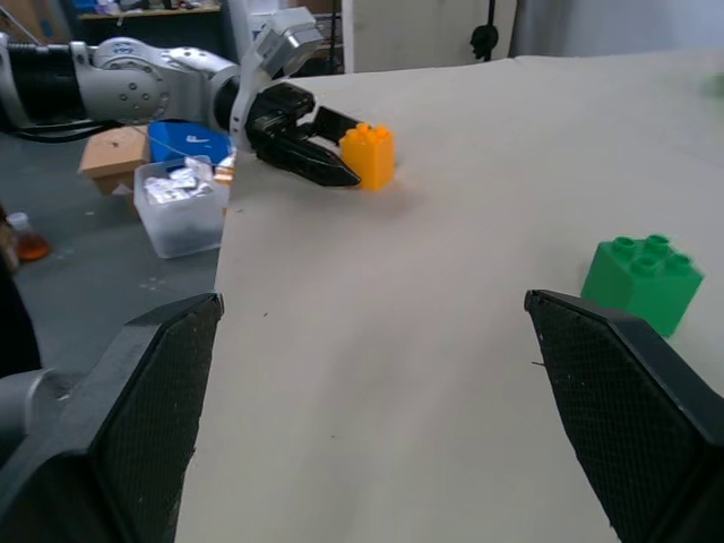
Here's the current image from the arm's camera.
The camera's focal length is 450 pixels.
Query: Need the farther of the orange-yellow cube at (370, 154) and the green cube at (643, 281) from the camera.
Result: the orange-yellow cube
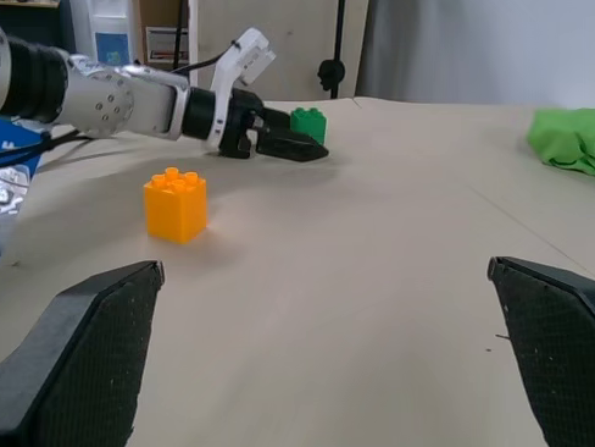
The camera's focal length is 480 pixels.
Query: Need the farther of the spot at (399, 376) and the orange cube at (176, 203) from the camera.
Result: the orange cube at (176, 203)
